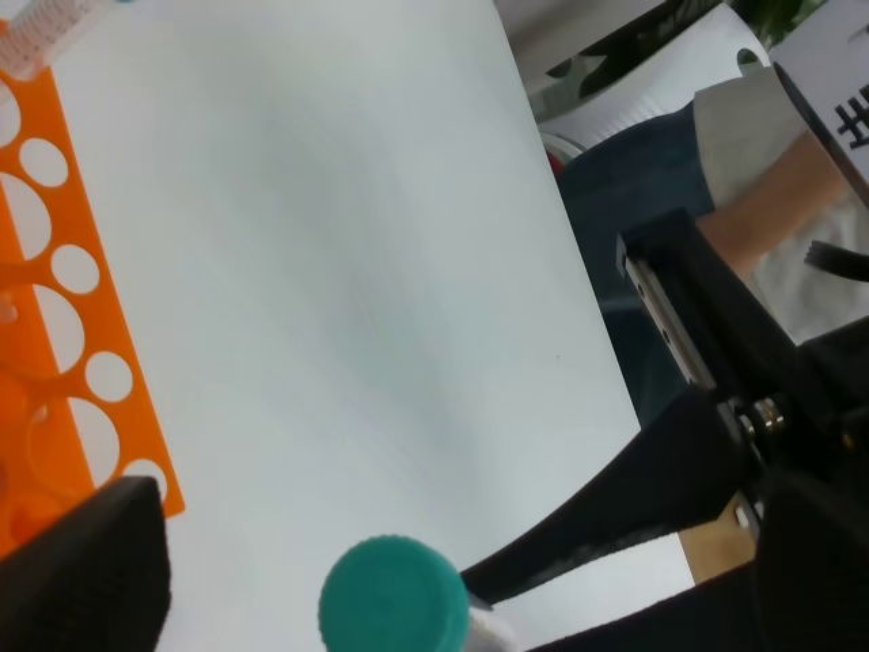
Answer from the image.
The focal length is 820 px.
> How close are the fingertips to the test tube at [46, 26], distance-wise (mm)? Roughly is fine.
213 mm.
